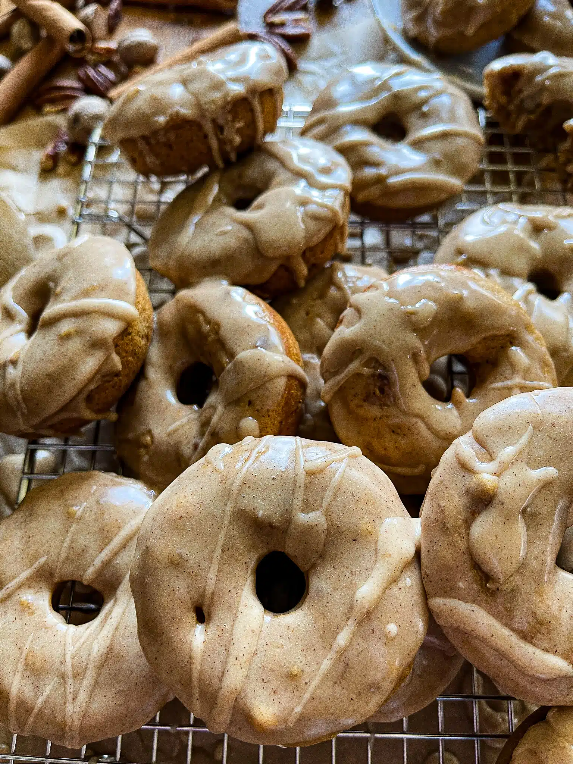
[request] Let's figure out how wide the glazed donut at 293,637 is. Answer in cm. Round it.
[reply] 8 cm
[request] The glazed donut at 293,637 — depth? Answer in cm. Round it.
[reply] 23 cm
